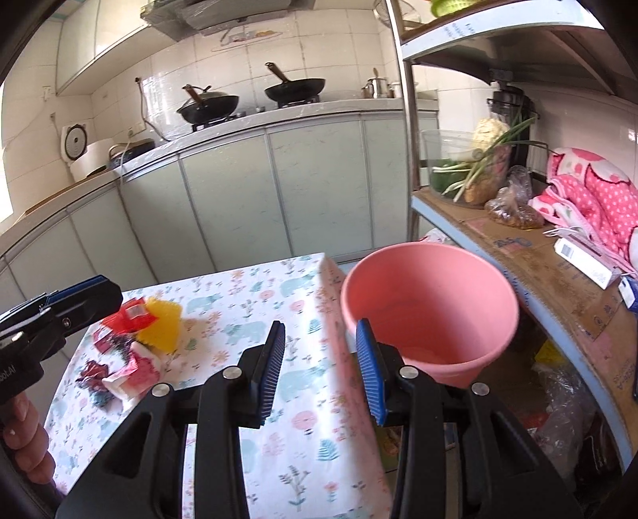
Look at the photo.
the pink bucket located at x=429, y=298 behind the red packet located at x=130, y=313 (depth): 14.6 cm
point-to-point distance the pink bucket located at x=429, y=298–the vegetable bowl located at x=462, y=168: 27.9 cm
more remote of the point at x=130, y=214 and the vegetable bowl located at x=462, y=168: The point at x=130, y=214
closest between the point at x=267, y=204 and the point at x=386, y=286: The point at x=386, y=286
relative depth the point at x=291, y=197 wrt the point at x=495, y=156: 66.2 cm
est. distance the point at x=386, y=286 to the red packet located at x=130, y=313: 37.4 cm
